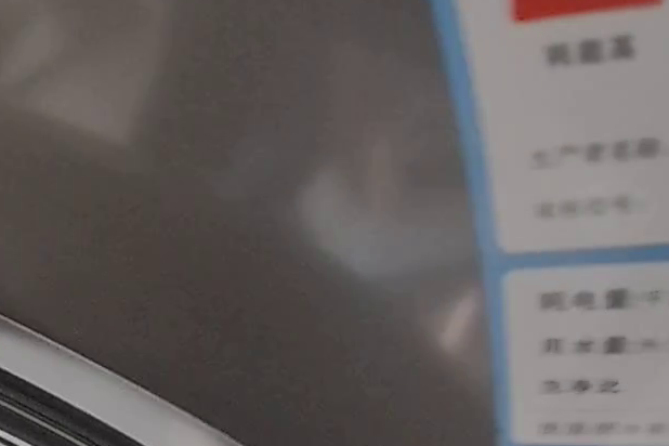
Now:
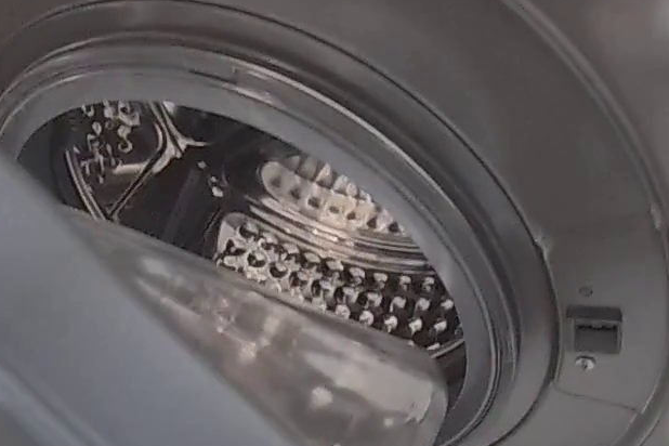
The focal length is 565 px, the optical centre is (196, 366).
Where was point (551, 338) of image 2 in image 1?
out of view
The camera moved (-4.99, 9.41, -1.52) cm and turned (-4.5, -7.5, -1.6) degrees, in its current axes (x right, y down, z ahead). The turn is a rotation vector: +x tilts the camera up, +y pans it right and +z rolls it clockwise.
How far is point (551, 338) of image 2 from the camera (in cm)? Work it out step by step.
Match in image 1: out of view, so can't triangulate
Depth by eye ≈ 20.3 cm
